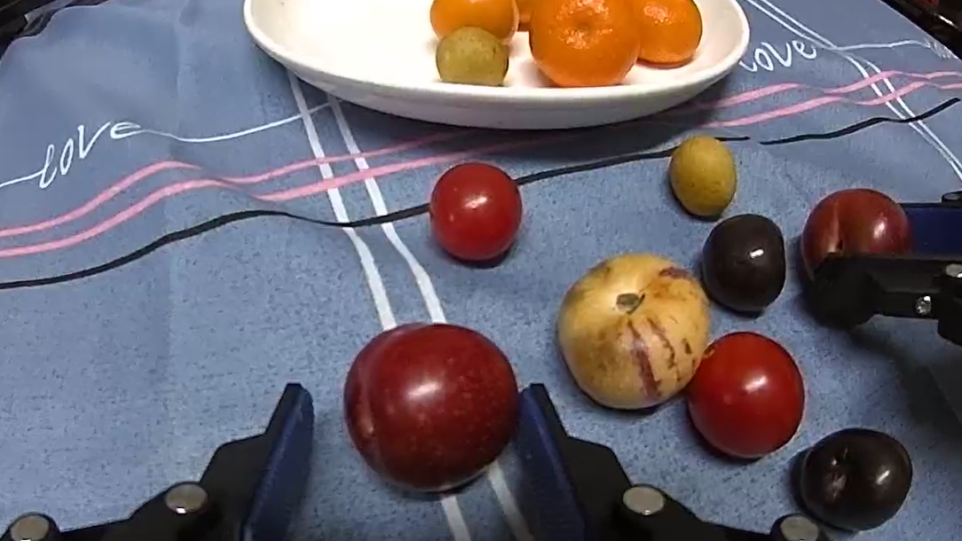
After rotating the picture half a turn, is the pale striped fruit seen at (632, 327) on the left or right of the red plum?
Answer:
left
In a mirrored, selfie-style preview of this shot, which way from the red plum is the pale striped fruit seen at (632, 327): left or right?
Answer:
left
